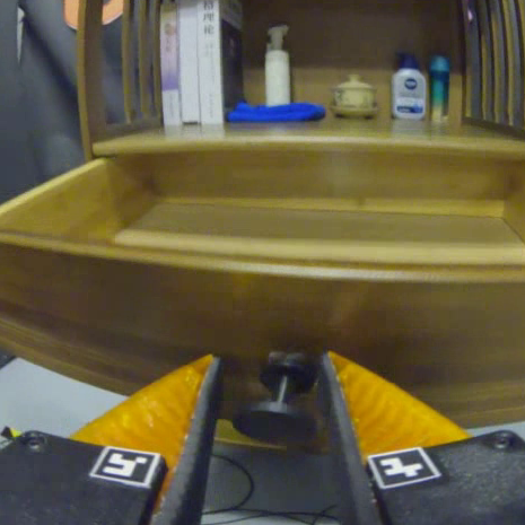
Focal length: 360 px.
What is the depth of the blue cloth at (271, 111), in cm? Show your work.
True span ≈ 14.8 cm
Opposite edges: (229, 111), (324, 113)
Span in the image = √((324 - 229)² + (113 - 111)²) = 95 px
Distance = focal length × true span / span in the image = 360 × 14.8 / 95 = 56.1 cm
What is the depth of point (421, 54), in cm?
59.0
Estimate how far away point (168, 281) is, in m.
0.142
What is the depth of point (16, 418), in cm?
17.3
